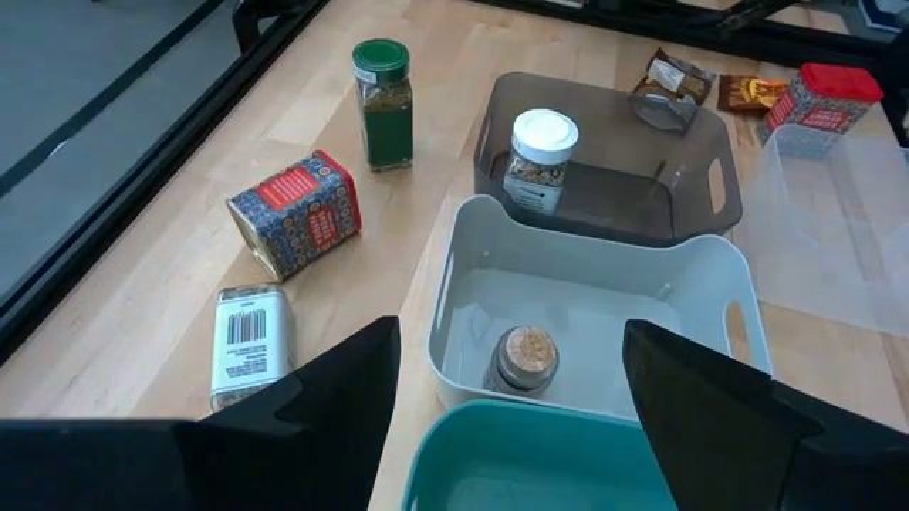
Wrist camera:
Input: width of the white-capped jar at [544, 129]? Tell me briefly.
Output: The white-capped jar at [544, 129] is roughly 4.0 cm across.
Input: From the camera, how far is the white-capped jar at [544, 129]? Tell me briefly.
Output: The estimated depth of the white-capped jar at [544, 129] from the camera is 31.3 cm.
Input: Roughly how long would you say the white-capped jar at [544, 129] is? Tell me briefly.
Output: At its longest, the white-capped jar at [544, 129] measures roughly 7.1 cm.
